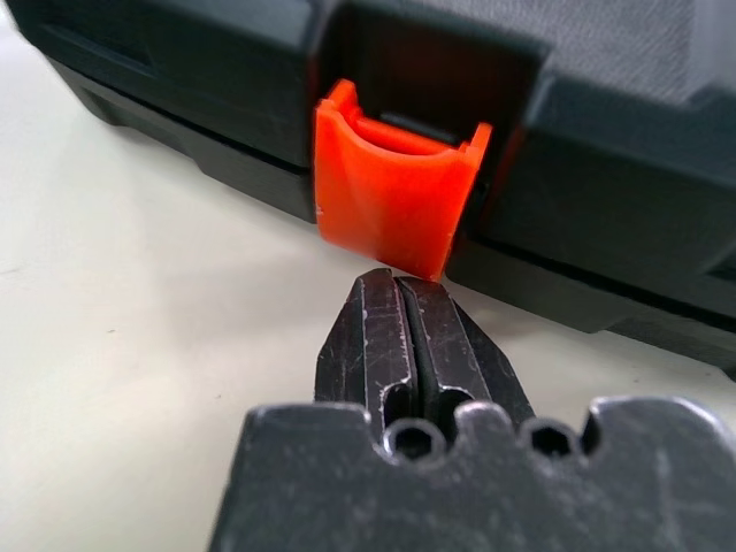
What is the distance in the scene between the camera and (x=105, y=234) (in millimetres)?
118

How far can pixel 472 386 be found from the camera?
6.1 cm

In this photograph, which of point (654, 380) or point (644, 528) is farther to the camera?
point (654, 380)

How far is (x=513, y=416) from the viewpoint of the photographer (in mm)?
59

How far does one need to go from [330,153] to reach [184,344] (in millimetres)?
60

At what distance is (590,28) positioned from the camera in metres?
0.062

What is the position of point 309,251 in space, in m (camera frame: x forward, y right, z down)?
(0.115, -0.014, -0.006)

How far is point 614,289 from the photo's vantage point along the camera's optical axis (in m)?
0.081

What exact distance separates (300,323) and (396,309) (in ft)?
0.128

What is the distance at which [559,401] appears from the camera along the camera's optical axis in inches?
3.69

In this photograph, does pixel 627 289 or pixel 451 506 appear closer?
pixel 451 506

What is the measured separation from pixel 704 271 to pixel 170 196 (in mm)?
120

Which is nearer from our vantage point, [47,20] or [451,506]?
[451,506]

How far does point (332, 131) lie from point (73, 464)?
0.281 ft

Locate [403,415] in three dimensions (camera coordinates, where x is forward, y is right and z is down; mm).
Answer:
(63, 5, 20)

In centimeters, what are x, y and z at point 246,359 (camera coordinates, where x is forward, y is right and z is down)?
(10.4, -2.7, 1.9)

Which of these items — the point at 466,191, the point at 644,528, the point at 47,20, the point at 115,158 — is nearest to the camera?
the point at 644,528

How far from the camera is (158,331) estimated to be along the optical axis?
107 millimetres

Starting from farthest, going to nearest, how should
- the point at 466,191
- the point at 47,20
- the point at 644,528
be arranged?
1. the point at 47,20
2. the point at 466,191
3. the point at 644,528

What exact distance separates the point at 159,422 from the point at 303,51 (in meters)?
0.080

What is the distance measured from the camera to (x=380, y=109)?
0.255ft

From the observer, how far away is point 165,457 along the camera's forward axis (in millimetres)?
95
